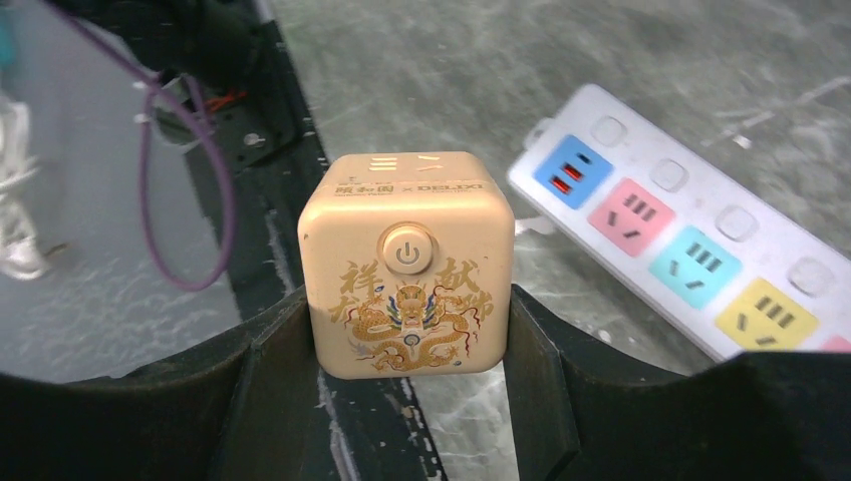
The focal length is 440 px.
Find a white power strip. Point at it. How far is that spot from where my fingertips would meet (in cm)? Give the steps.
Where the fingertips would meet: pixel (416, 293), depth: about 14.9 cm
White power strip: pixel (682, 230), depth: about 23.6 cm
Forward = object depth - fingertip depth = 23.6 - 14.9 = 8.7 cm
Right of the fingertips: about 14.2 cm
Down from the fingertips: about -2.3 cm
Straight-line distance = sqrt(forward^2 + right^2 + down^2) = sqrt(8.7^2 + 14.2^2 + (-2.3)^2) = 16.8 cm
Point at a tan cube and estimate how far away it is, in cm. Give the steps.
Location: (406, 261)
Opposite edges: (304, 268), (512, 261)
Size in the image = sqrt((512 - 304)^2 + (268 - 261)^2) = 208 px
Real size: about 5.4 cm
Depth = focal length * real size / size in the image = 440 * 5.4 / 208 = 11.4 cm
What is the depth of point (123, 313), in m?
0.40
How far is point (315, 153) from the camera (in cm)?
35.1
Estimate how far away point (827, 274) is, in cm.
21.4
